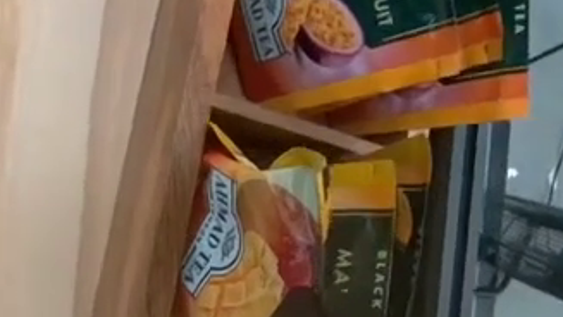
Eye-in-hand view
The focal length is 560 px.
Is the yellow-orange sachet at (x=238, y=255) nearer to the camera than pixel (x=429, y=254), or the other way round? yellow-orange sachet at (x=238, y=255)
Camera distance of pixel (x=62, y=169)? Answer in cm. 16.6
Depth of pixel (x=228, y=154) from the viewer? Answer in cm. 13.5
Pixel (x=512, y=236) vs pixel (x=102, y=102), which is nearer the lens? pixel (x=102, y=102)
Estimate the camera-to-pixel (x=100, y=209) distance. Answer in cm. 17.0
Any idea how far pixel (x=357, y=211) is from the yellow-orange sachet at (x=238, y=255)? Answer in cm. 2.9
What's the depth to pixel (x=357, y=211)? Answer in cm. 12.8
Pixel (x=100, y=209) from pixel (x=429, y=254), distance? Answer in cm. 12.6
